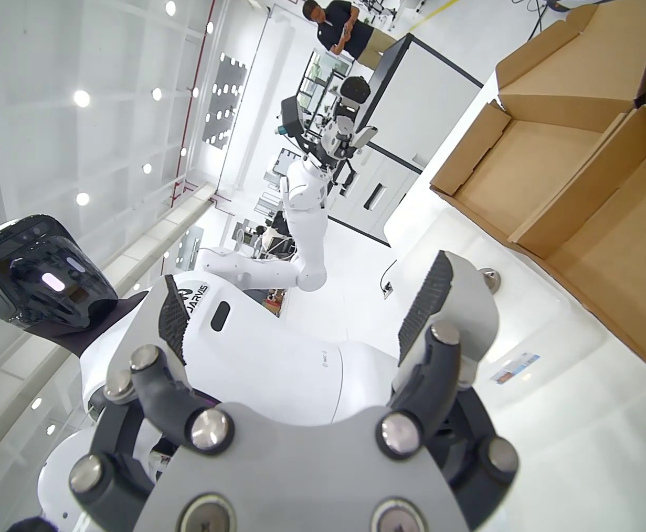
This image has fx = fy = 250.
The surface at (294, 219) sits 25in from the camera.
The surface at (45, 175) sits 137in from the camera.
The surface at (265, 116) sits 233in from the camera.
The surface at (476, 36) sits 81in from the camera.
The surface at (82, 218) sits 173in from the camera.
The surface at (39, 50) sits 105in from the camera.
